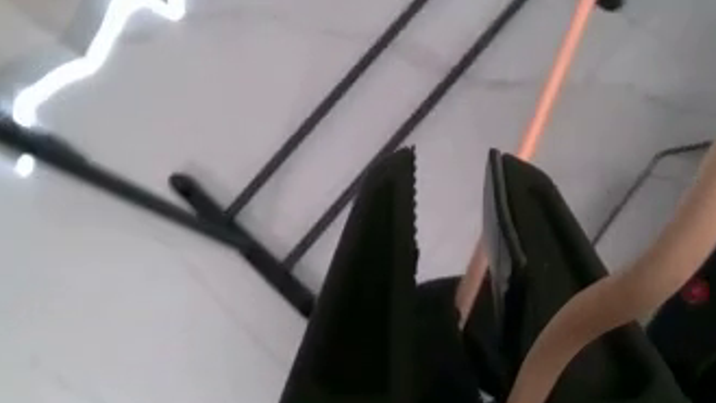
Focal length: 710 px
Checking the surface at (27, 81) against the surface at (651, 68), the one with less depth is the surface at (651, 68).
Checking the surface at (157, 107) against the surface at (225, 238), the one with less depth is the surface at (225, 238).
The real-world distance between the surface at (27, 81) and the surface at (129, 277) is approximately 43 centimeters.
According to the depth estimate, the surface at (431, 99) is 123 centimeters from the camera.
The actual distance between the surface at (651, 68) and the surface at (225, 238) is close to 75 centimeters.
